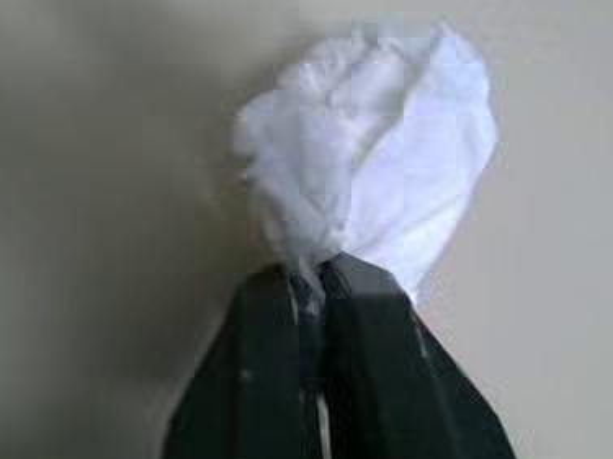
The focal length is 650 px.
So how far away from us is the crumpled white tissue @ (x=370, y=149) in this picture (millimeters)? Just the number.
100
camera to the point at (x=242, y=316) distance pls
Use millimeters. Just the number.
73
